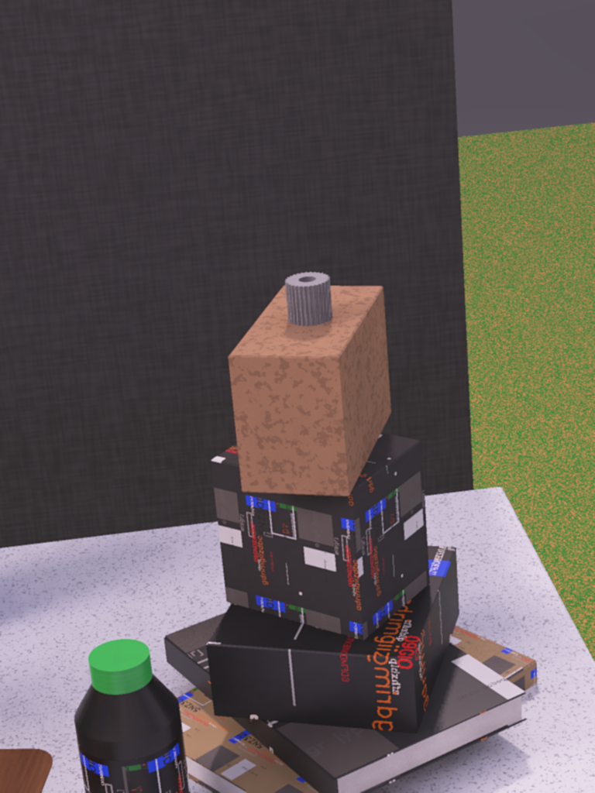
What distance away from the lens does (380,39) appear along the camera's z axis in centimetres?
122.9

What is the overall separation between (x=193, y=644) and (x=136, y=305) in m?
0.39

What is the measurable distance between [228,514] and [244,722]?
0.12m

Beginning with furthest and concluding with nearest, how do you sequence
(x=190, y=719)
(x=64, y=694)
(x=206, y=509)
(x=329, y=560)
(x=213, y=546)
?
(x=206, y=509), (x=213, y=546), (x=64, y=694), (x=190, y=719), (x=329, y=560)

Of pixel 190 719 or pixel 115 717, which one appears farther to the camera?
pixel 190 719

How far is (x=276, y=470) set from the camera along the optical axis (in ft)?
2.73

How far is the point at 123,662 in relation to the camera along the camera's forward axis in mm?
812

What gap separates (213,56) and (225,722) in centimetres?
52.0

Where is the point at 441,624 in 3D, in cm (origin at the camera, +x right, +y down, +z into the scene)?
(7.9, 12.5, 92.2)

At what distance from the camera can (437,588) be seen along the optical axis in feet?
3.00

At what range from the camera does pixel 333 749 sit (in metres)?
0.86

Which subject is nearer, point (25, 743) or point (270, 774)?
point (270, 774)

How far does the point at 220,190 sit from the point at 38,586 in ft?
1.10

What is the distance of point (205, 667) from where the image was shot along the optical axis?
943 mm

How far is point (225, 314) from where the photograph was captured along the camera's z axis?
1.29 metres

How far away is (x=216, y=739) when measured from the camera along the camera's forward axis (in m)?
0.91

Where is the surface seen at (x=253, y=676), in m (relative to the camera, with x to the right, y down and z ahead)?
(-0.023, 0.146, 0.879)
